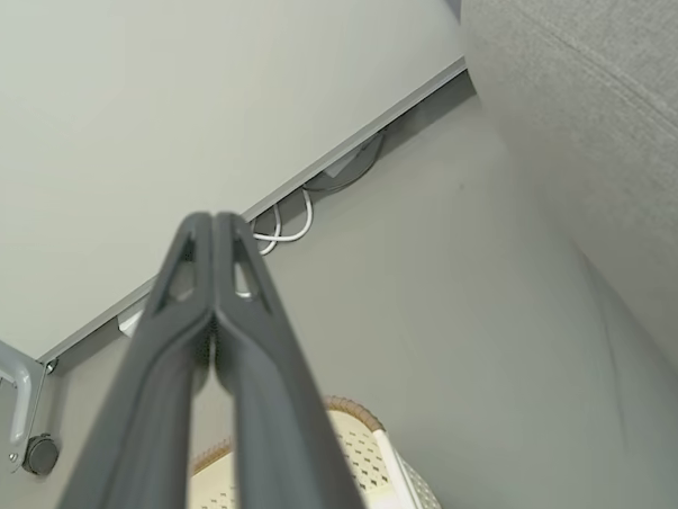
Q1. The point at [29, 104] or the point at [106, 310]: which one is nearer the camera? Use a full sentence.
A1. Between the point at [106, 310] and the point at [29, 104], the nearer to the camera turns out to be the point at [29, 104].

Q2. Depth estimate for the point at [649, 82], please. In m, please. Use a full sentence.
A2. Looking through the camera, the point at [649, 82] is about 0.264 meters away.

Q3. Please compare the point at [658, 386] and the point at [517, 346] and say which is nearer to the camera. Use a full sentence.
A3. Between the point at [517, 346] and the point at [658, 386], the nearer to the camera turns out to be the point at [658, 386].

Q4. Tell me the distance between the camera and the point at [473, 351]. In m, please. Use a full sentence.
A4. The z-distance from the camera to the point at [473, 351] is 0.626 meters.

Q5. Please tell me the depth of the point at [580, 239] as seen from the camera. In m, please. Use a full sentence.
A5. The scene depth at the point at [580, 239] is 0.423 meters.

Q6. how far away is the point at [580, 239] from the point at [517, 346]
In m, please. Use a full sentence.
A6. Between the point at [517, 346] and the point at [580, 239], the distance is 0.209 meters.

